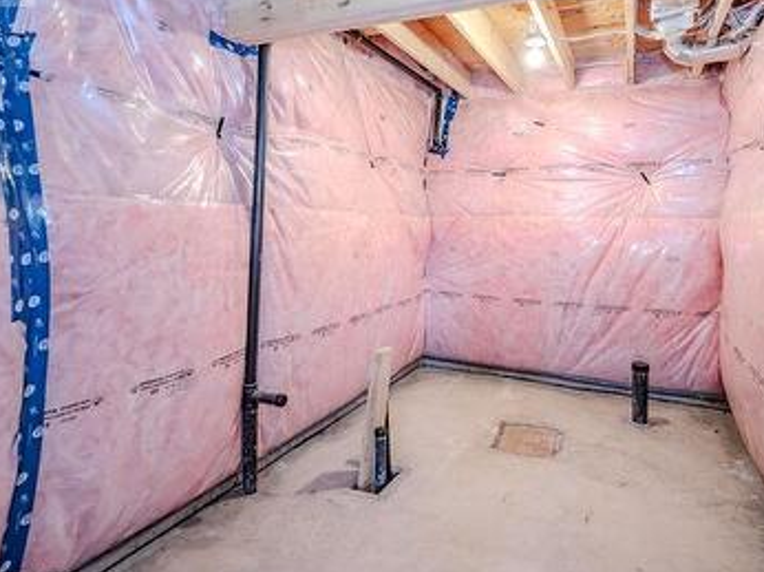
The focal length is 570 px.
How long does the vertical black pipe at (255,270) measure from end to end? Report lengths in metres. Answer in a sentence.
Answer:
The estimate for the length of the vertical black pipe at (255,270) is 2.02 m.
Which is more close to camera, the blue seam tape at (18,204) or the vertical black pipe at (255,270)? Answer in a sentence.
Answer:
Looking at the blue seam tape at (18,204) and the vertical black pipe at (255,270), the camera sits closer to the blue seam tape.
